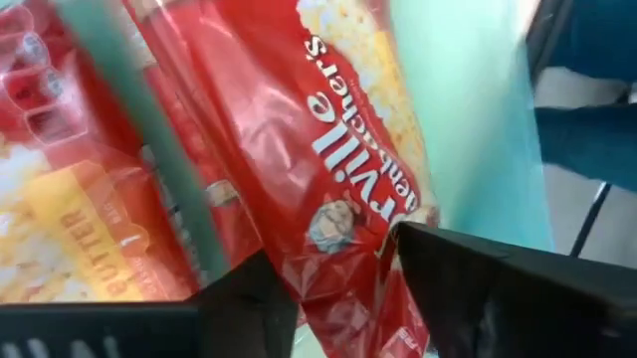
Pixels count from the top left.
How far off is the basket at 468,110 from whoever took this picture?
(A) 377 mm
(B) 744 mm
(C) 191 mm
C
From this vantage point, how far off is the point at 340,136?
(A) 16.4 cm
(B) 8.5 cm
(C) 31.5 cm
B
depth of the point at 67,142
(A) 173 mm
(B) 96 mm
B
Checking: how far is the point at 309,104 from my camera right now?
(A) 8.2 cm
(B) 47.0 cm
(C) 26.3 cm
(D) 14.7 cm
A
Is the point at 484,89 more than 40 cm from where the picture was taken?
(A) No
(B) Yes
A
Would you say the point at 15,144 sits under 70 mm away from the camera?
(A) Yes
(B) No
B
